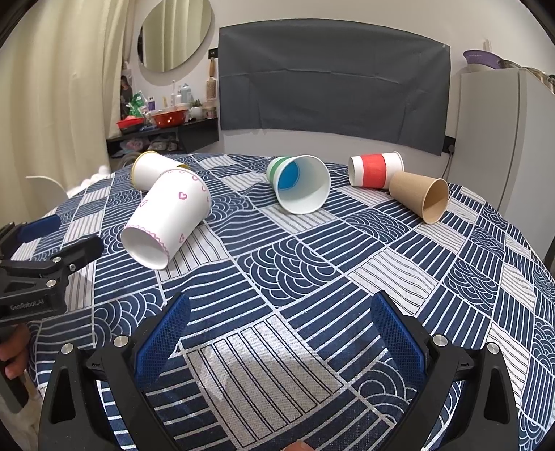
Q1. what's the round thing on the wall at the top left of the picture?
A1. a mirror

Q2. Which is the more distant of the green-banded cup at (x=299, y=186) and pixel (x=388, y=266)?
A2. The green-banded cup at (x=299, y=186).

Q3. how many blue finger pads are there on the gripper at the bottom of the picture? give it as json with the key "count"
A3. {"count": 2}

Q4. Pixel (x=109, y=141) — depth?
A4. 95.0 cm.

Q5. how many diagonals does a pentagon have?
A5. a pentagon has five diagonals.

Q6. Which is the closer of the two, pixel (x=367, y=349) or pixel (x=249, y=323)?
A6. Pixel (x=367, y=349).

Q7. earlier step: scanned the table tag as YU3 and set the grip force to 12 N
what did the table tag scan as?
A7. YU3

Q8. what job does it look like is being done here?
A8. picking up or stacking paper cups

